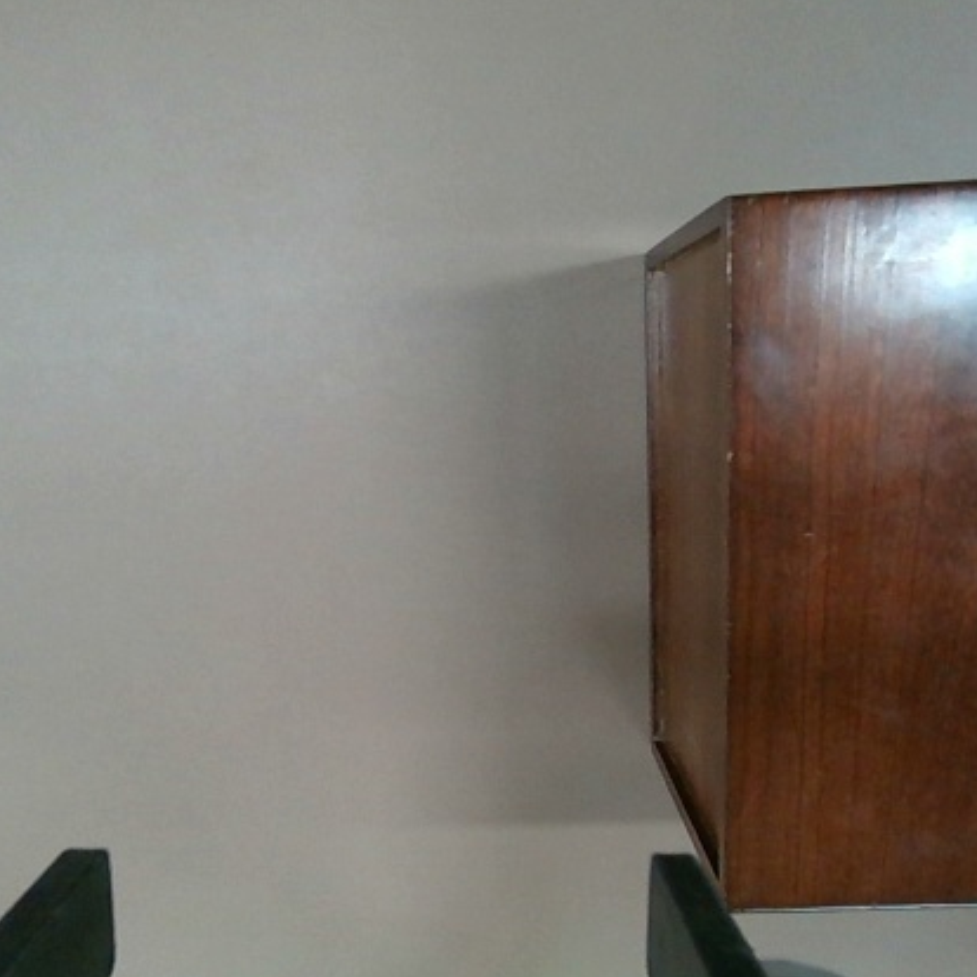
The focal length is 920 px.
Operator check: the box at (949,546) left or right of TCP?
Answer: Right.
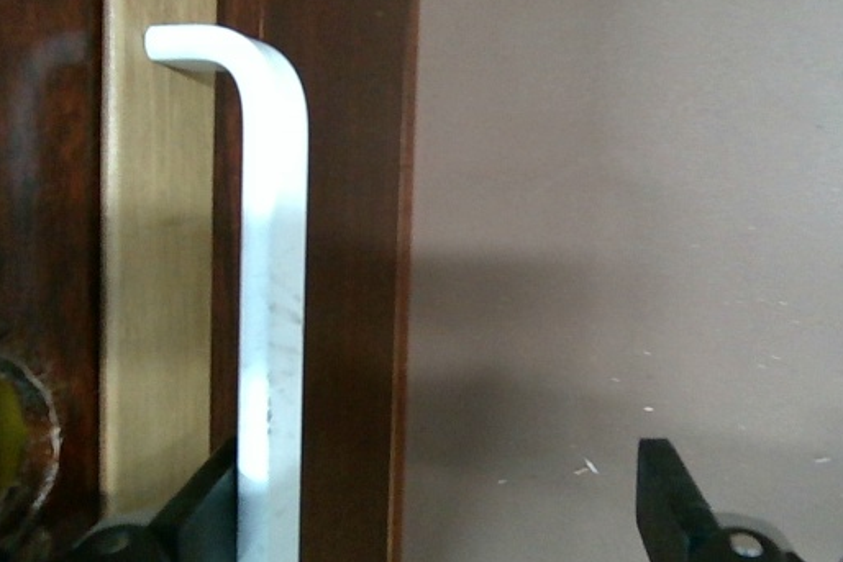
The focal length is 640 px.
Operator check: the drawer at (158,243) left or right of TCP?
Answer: Left.
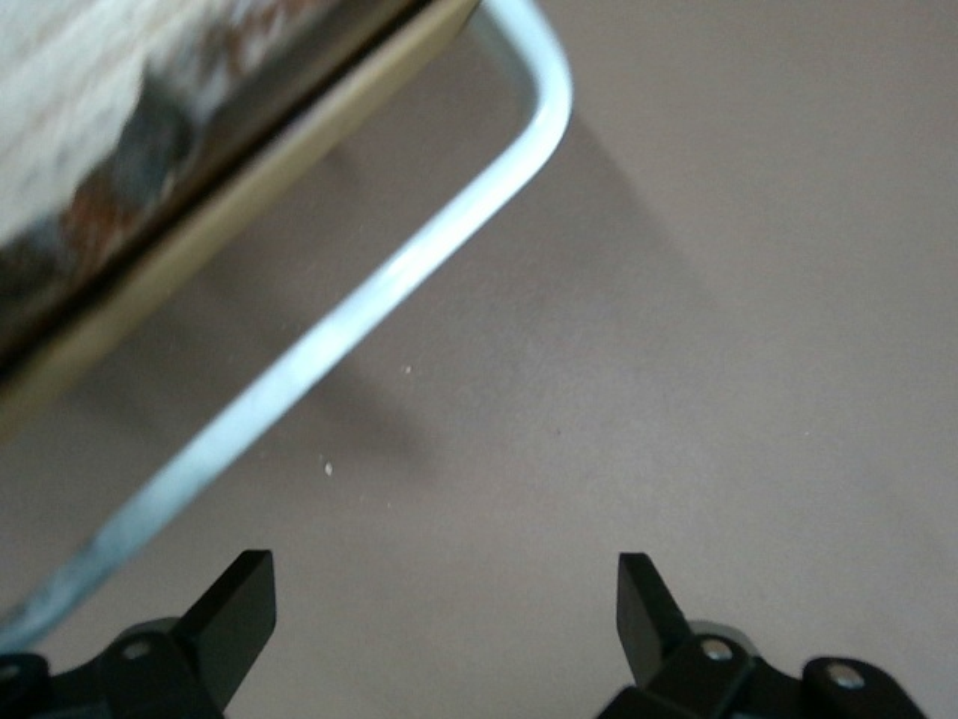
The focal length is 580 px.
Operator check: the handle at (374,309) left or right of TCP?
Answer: Left.
